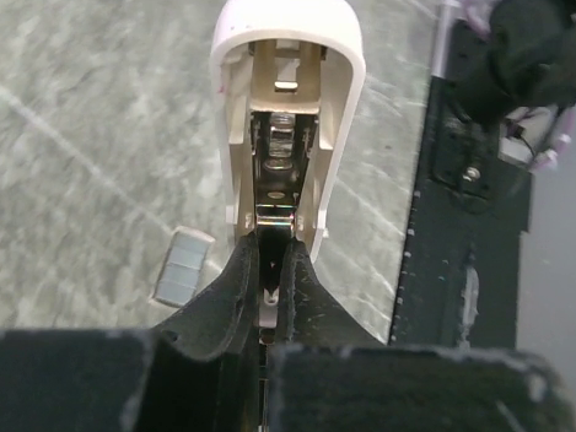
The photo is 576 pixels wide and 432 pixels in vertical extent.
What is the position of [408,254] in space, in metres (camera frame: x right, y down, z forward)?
(0.104, 0.033, 0.414)

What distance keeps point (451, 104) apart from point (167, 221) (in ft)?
0.97

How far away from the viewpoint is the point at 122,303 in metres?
0.34

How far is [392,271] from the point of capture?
16.04 inches

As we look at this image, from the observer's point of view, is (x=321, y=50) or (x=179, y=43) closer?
(x=321, y=50)

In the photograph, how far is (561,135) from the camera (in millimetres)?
500

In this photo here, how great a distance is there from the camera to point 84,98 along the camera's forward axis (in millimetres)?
376

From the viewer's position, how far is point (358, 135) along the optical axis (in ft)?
1.43

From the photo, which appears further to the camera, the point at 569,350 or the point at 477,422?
the point at 569,350

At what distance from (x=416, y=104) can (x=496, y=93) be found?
76 mm

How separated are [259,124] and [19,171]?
0.31m

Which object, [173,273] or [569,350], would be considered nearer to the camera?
[173,273]

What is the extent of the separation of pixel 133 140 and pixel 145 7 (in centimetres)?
12.8

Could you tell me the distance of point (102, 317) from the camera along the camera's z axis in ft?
1.10

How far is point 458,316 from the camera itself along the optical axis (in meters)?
0.41

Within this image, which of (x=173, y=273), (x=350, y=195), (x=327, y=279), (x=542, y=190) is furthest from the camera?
(x=542, y=190)

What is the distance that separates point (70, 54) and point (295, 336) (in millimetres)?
383

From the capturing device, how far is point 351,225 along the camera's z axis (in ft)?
1.34

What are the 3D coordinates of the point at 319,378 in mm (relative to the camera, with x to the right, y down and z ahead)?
(2, 11, 33)

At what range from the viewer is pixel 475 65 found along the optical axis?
43.7cm

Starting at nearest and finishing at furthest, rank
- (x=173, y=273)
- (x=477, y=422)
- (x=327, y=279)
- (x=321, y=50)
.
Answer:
1. (x=477, y=422)
2. (x=321, y=50)
3. (x=173, y=273)
4. (x=327, y=279)

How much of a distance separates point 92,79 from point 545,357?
0.45 meters

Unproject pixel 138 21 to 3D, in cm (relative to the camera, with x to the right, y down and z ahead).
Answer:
(-12.9, -16.8, 40.8)
